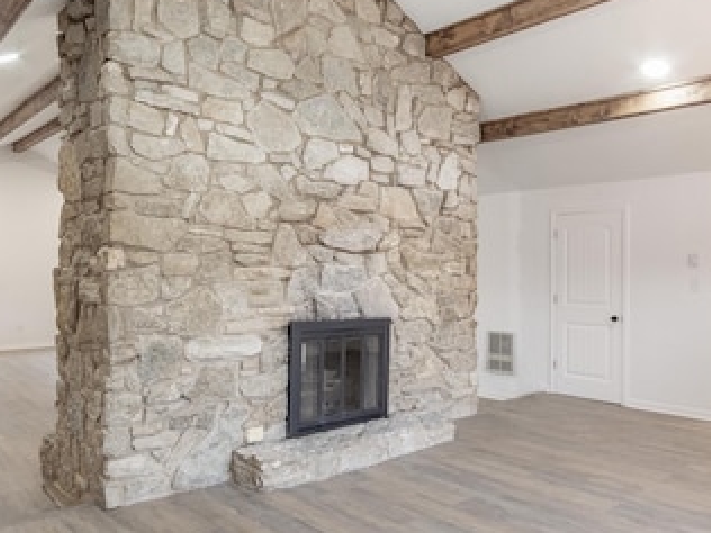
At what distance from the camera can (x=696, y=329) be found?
19.1ft

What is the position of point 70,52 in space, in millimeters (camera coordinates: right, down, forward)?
(-1769, -1347, 4199)

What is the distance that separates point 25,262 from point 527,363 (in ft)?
28.9

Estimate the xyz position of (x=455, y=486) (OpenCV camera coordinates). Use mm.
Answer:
(630, 1357, 3982)

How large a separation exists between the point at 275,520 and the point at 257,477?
45 centimetres

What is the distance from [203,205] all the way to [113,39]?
1046mm

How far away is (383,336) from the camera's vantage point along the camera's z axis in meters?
4.98

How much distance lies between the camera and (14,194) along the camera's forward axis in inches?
450

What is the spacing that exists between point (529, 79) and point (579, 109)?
503mm

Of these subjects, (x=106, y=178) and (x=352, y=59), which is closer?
(x=106, y=178)

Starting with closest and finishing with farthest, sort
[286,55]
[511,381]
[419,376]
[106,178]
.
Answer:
[106,178], [286,55], [419,376], [511,381]

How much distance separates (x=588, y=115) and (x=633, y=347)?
2.43 metres

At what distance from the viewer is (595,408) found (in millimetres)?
6207

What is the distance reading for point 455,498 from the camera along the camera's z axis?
3790mm

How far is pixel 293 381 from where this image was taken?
4.41 meters

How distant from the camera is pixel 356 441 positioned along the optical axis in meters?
4.41

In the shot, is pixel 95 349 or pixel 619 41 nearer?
pixel 95 349

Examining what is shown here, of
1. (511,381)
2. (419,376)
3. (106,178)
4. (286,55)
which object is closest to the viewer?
(106,178)

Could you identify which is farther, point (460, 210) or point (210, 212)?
point (460, 210)

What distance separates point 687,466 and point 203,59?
420 centimetres

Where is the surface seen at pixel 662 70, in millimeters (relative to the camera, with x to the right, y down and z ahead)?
(2313, -1469, 4662)

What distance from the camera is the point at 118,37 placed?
372 cm

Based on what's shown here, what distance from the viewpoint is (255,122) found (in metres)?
4.31
